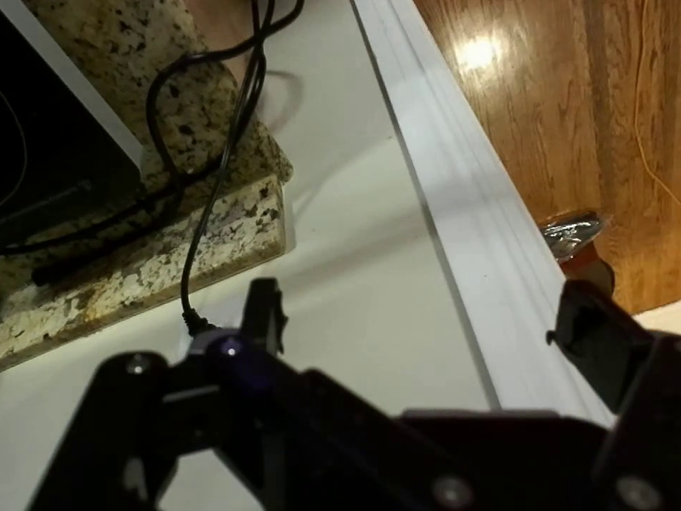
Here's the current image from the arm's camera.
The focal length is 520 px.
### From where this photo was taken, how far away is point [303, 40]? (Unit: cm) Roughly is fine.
about 76 centimeters

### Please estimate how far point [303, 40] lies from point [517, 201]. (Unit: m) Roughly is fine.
about 0.48 meters

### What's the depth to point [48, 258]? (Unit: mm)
about 583 millimeters

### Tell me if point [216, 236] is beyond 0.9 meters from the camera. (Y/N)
N

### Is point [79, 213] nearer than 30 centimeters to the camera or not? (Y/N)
N

